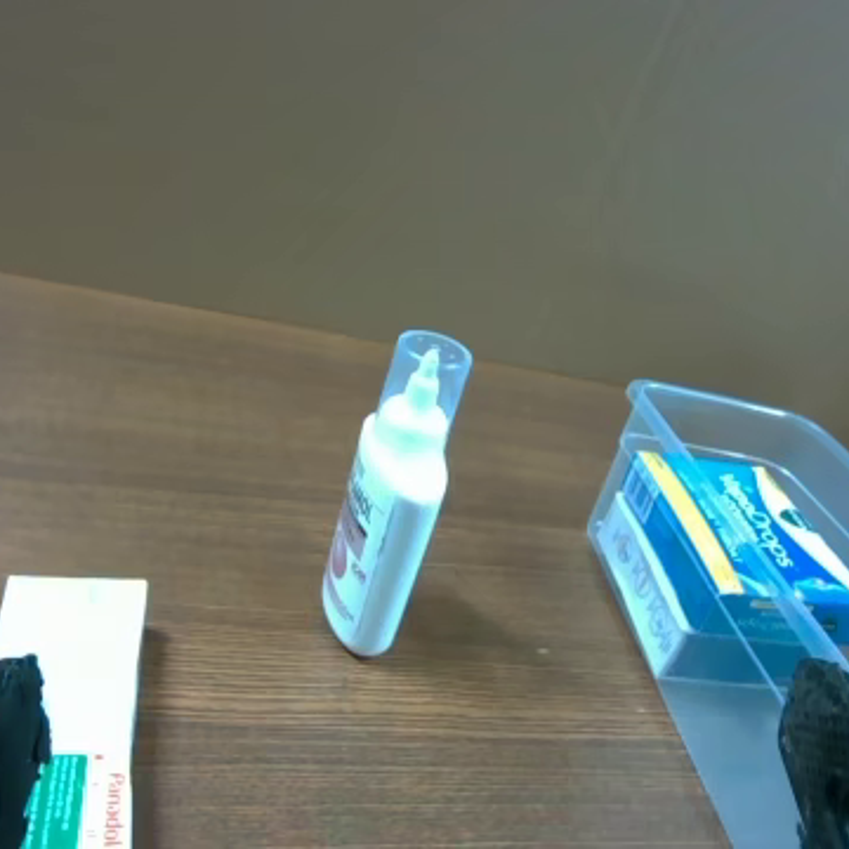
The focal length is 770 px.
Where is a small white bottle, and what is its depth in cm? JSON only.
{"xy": [399, 479], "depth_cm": 28.8}
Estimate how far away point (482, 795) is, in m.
0.29
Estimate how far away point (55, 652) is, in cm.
25.7
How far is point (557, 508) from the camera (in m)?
0.48
